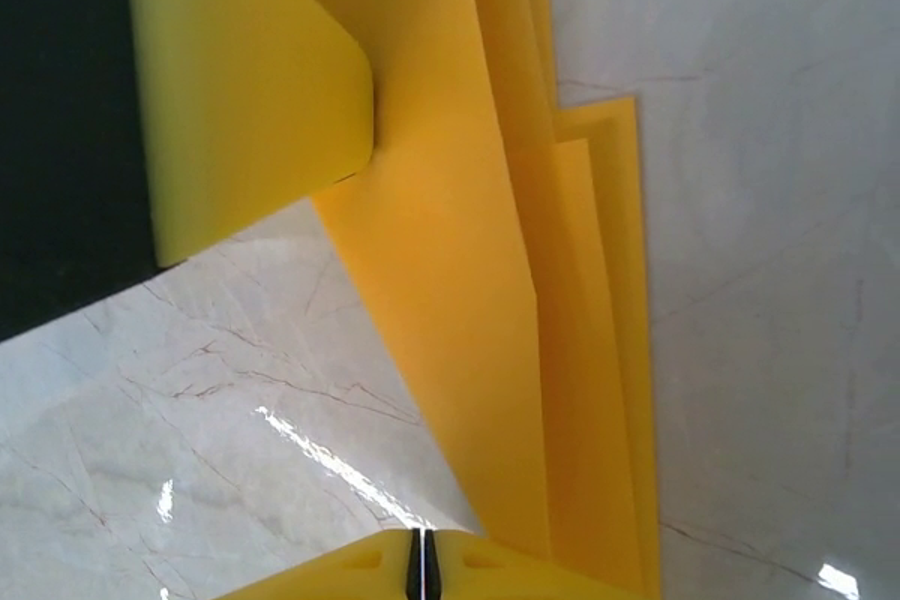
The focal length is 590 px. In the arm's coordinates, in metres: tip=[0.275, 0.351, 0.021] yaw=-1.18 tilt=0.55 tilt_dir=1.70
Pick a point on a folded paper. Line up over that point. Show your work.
Folded paper: at (495, 320)
Going straight down, the gripper lands at: (453, 523)
Gap right in the picture ≈ 0.009 m
Gap up in the picture ≈ 0.040 m
Picture right, in the arm's axes = (cos(yaw), sin(yaw)) = (cos(-1.18), sin(-1.18)) = (0.381, -0.925)
Picture up, in the arm's axes = (-sin(yaw), cos(yaw)) = (0.925, 0.381)
Move = gap right · picture right + gap up · picture up = 0.009 · (0.381, -0.925) + 0.040 · (0.925, 0.381) = (0.040, 0.007) m
Goal = tip + move = (0.275, 0.351) + (0.040, 0.007) = (0.315, 0.358) m
Length of the move = √(0.040² + 0.007²) = 0.041 m
Lined up already (within 0.02 m)? 0.041 ≥ 0.02, so no
